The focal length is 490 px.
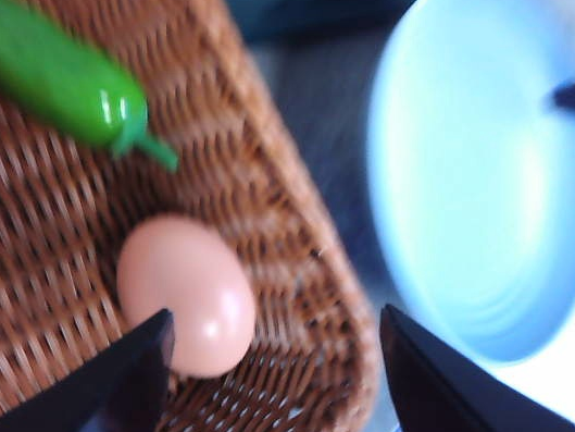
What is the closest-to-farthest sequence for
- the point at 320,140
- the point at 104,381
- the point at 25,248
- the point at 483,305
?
the point at 104,381 < the point at 25,248 < the point at 320,140 < the point at 483,305

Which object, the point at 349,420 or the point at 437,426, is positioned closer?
the point at 437,426

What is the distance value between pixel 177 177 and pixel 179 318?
0.192 feet

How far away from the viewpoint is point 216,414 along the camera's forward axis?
0.643 feet

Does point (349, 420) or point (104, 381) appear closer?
point (104, 381)

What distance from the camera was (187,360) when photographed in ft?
0.547

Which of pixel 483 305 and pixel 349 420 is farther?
pixel 483 305

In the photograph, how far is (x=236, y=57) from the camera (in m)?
0.175

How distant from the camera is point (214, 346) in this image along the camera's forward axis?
0.168 m

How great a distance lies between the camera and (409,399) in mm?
106

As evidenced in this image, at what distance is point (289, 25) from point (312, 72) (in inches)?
1.11

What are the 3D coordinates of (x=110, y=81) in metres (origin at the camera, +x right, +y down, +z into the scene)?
(-0.058, -0.044, 0.162)

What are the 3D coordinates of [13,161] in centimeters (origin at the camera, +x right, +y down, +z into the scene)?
(-9.7, -1.9, 17.5)

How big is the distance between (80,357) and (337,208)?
14.5 centimetres

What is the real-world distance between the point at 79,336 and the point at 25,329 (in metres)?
0.019

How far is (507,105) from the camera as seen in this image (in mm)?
322

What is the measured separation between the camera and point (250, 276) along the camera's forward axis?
7.79 inches

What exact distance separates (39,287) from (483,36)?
28.7cm

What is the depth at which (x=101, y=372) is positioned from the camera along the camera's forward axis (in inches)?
3.63

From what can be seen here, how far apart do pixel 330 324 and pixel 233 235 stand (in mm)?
51

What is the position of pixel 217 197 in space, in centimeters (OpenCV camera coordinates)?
(-2.7, -0.7, 19.2)

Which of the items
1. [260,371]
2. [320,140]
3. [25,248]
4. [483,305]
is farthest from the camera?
[483,305]

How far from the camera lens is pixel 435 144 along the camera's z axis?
0.944ft
